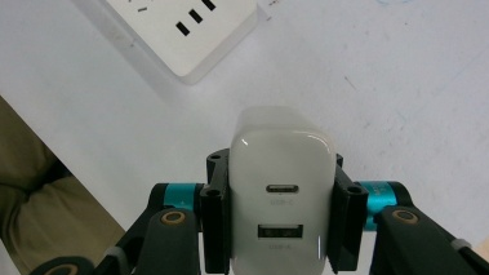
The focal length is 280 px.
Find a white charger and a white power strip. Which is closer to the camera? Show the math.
White charger: pixel (281, 151), depth ≈ 8.1 cm
White power strip: pixel (190, 30), depth ≈ 21.8 cm
Comparison: 8.1 < 21.8
Answer: white charger
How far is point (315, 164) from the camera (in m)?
0.08
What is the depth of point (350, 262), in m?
0.09
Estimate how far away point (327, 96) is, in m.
0.24
